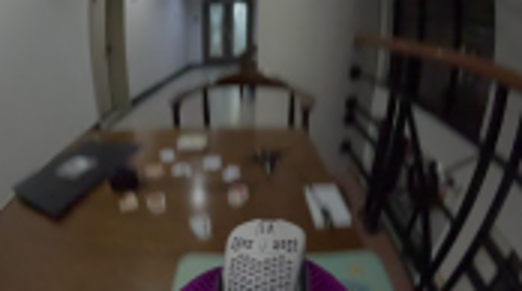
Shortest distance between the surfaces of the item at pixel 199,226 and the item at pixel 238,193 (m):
0.052
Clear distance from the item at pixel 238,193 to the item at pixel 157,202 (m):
0.111
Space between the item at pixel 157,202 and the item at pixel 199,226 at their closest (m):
0.055
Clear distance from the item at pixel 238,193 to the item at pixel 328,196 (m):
0.101
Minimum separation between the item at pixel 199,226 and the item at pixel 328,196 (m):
0.159
